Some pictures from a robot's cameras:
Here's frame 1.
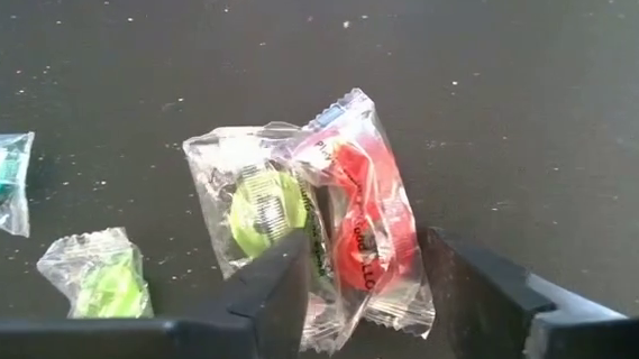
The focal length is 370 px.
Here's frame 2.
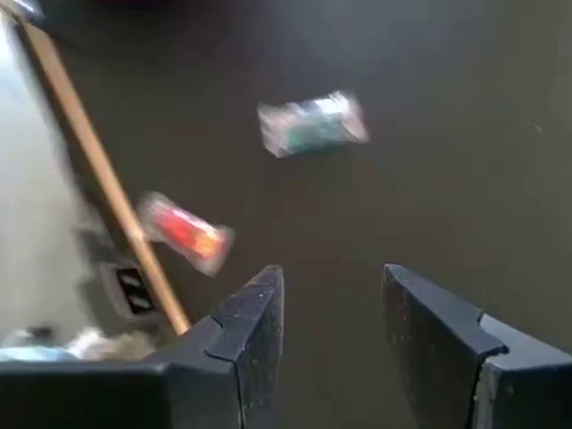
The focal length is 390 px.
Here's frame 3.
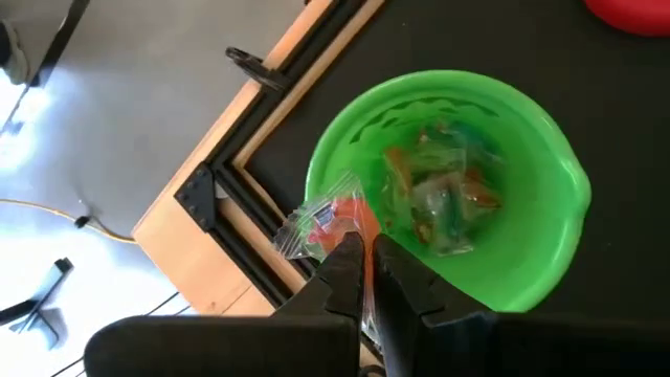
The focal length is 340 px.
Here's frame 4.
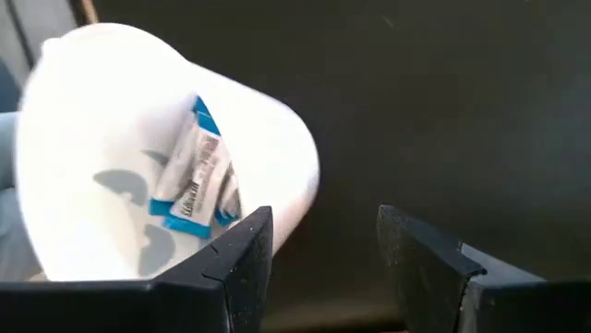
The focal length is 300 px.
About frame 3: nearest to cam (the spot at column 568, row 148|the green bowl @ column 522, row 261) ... The spot at column 568, row 148.
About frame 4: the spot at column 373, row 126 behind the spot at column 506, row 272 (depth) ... 14 centimeters.
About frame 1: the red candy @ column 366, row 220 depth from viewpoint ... 10 centimeters.
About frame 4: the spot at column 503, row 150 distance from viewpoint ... 18 centimeters.
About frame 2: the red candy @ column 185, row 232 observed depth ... 32 centimeters.
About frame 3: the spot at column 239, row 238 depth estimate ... 41 centimeters.
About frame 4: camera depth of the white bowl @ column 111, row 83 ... 16 centimeters.
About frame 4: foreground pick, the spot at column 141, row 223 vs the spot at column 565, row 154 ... The spot at column 565, row 154.
